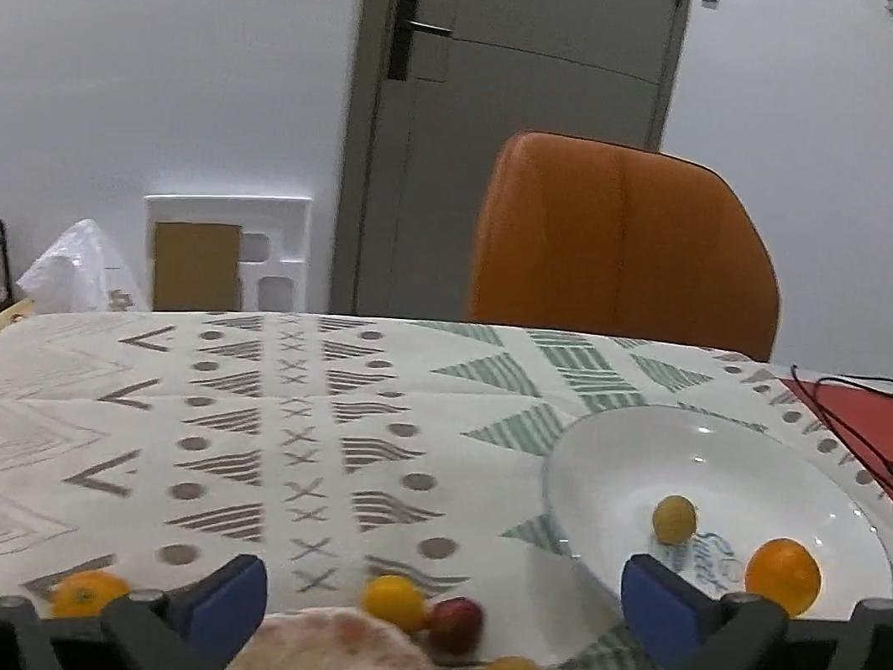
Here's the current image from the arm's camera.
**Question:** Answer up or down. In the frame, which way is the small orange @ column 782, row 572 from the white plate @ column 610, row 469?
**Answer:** Down.

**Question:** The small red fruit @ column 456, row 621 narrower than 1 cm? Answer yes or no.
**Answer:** No.

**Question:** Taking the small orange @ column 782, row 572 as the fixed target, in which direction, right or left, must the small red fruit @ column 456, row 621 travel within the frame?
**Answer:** Right.

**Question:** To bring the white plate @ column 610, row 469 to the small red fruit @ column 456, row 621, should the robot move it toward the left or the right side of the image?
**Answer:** Left.

